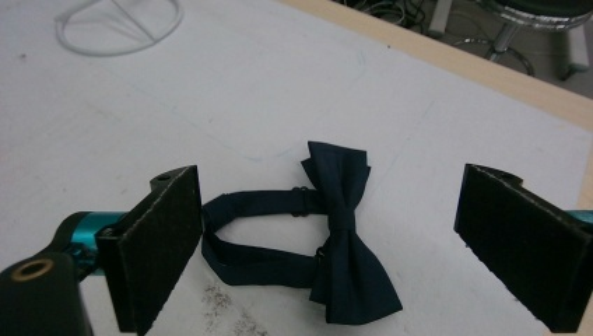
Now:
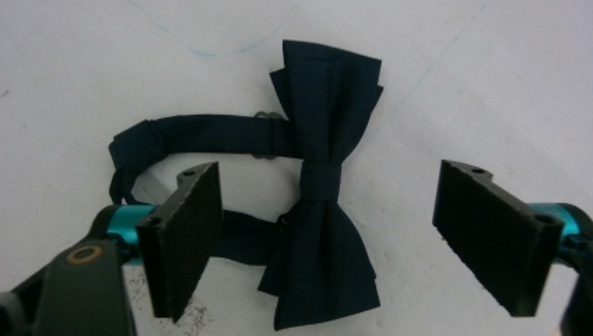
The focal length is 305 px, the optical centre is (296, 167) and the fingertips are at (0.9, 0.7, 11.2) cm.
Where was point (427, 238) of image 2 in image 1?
[425, 260]
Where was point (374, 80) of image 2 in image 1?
[364, 162]
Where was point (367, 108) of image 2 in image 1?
[364, 176]
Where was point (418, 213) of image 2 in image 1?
[414, 243]
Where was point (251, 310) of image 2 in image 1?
[302, 329]
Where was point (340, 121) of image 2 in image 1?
[348, 183]
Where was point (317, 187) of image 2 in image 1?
[341, 221]
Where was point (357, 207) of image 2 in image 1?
[370, 242]
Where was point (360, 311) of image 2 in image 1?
[388, 314]
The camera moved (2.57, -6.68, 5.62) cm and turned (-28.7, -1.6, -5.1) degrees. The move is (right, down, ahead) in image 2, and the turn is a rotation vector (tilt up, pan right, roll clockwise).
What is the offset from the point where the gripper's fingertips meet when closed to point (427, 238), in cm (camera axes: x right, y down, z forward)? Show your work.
In image 1: (425, 260)
Lens distortion: small
Corrected for the turn = (425, 260) rotated by (28.7, 1.6, 5.1) degrees = (429, 115)
Shift in y = 115 - 238 = -123 px
Pixels from centre = 115 - 167 = -52 px
Depth = (focal length * move down - pixels from centre * move ahead) / shift = (305 * (-6.68) - (-52) * 5.62) / (-123) = (-2037.4 - (-292.24)) / (-123) = -1745.16 / (-123) = 14.2 cm
Right of the camera = (x - centre x) * depth / focal length = (427 - 296) * 14.2 / 305 = 6.1 cm
Down from the camera = (y - centre y) * depth / focal length = (238 - 167) * 14.2 / 305 = 3.3 cm
From the fingertips = (right, down, depth) - fingertips = (6.1, 3.3, 14.2) - (0.9, 0.7, 11.2) = (5.2, 2.6, 3.0) cm
Between the fingers? no
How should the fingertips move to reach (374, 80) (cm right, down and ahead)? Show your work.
In image 1: (364, 162)
Lens distortion: small
Corrected for the turn = (364, 162) rotated by (28.7, 1.6, 5.1) degrees = (392, 1)
Shift in y = 1 - 80 = -79 px
Pixels from centre = 1 - 167 = -166 px
Depth = (focal length * move down - pixels from centre * move ahead) / shift = (305 * (-6.68) - (-166) * 5.62) / (-79) = (-2037.4 - (-932.92)) / (-79) = -1104.48 / (-79) = 14.0 cm
Right of the camera = (x - centre x) * depth / focal length = (374 - 296) * 14.0 / 305 = 3.6 cm
Down from the camera = (y - centre y) * depth / focal length = (80 - 167) * 14.0 / 305 = -4.0 cm
From the fingertips = (right, down, depth) - fingertips = (3.6, -4.0, 14.0) - (0.9, 0.7, 11.2) = (2.7, -4.7, 2.8) cm
Between the fingers? no
